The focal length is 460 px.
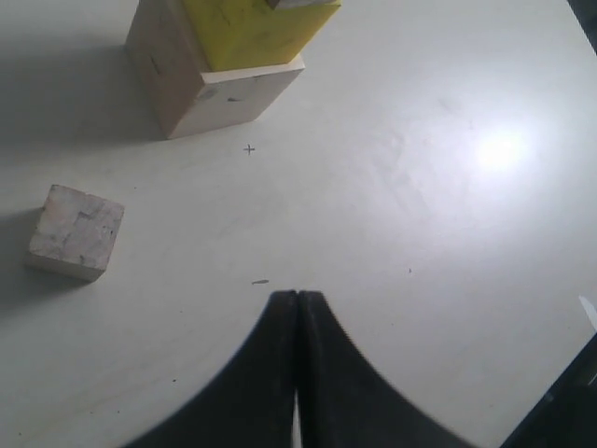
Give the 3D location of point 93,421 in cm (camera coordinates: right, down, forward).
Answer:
(-11.2, 12.1, 25.7)

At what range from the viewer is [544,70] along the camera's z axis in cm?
66.1

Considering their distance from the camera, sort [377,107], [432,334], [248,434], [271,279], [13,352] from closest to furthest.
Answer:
[248,434] < [13,352] < [271,279] < [432,334] < [377,107]

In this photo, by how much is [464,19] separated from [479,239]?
0.982ft

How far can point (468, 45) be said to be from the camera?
0.579 metres

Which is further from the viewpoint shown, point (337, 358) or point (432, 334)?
point (432, 334)

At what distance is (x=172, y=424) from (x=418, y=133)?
450 mm

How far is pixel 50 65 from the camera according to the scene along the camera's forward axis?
306 millimetres

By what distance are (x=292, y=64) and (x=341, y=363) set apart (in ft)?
0.846

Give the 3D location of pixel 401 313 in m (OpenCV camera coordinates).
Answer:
(0.089, 0.093, 0.391)

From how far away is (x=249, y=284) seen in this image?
0.329 meters

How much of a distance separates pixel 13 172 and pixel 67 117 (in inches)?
1.94

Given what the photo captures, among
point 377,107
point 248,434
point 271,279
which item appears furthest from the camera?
point 377,107

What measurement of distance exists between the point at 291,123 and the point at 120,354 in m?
0.222

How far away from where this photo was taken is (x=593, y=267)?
0.563 metres

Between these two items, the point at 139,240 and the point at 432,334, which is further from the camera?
the point at 432,334

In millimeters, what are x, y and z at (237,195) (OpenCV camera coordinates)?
(-45, -6, 346)

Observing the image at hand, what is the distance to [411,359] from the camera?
381mm

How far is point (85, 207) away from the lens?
0.250 metres

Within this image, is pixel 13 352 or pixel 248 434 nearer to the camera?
pixel 248 434

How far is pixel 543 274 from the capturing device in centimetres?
50.8

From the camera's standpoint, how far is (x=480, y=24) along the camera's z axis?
61.1 centimetres

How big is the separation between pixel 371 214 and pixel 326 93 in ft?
0.393
